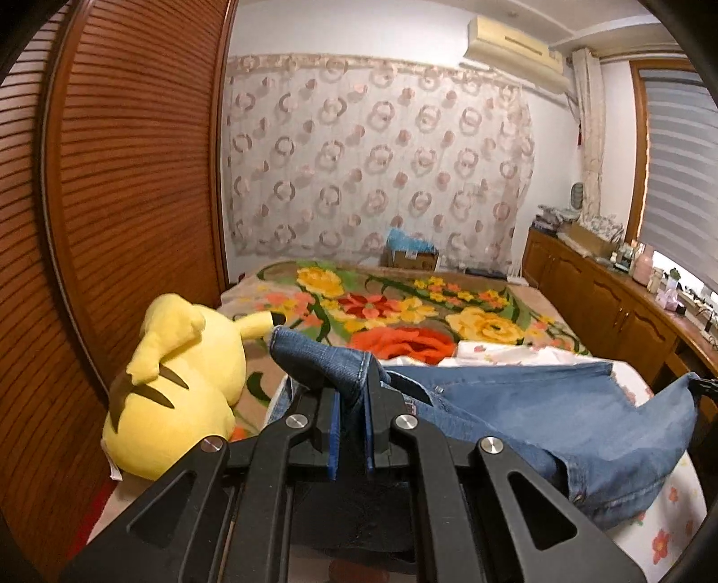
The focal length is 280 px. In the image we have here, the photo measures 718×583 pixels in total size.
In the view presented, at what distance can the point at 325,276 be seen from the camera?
1166mm

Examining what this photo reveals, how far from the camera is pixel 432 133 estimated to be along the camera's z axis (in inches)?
60.84

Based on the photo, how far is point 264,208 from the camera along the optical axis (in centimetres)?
178.1

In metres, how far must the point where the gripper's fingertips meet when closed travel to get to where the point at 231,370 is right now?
0.410

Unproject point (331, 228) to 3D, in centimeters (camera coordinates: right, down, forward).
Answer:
(-13.9, -51.0, 185.1)

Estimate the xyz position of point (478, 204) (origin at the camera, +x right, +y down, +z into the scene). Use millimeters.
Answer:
(910, -703, 1743)

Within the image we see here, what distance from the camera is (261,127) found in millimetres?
1494

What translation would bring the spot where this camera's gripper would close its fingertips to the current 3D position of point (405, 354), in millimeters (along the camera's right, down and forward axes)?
(153, 113, 630)

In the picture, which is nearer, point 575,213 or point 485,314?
point 485,314

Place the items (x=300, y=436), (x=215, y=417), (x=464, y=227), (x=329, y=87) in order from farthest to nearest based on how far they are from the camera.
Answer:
1. (x=464, y=227)
2. (x=329, y=87)
3. (x=215, y=417)
4. (x=300, y=436)

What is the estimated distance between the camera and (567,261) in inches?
55.42

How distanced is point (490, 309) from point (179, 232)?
116.7 centimetres

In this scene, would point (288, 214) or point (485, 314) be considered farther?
point (288, 214)

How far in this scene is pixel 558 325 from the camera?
94.0 centimetres

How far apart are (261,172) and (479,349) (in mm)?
1706

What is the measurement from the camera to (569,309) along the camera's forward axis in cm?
137.4

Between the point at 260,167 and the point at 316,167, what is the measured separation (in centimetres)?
38.2

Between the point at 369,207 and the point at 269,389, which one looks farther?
the point at 369,207

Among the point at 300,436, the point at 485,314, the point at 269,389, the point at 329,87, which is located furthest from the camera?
the point at 329,87

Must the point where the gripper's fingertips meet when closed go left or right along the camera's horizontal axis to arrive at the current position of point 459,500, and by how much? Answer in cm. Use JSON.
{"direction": "right", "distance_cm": 2.4}

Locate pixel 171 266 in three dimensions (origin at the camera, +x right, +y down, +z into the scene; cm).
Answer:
(-50.7, -10.1, 65.3)

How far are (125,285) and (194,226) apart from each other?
356 millimetres

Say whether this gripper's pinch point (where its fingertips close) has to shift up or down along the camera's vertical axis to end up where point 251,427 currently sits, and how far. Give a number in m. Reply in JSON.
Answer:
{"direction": "down", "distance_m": 0.203}

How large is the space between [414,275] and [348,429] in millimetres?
1240

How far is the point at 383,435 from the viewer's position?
7.2 cm

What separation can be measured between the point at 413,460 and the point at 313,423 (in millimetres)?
32

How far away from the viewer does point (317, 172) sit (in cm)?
167.2
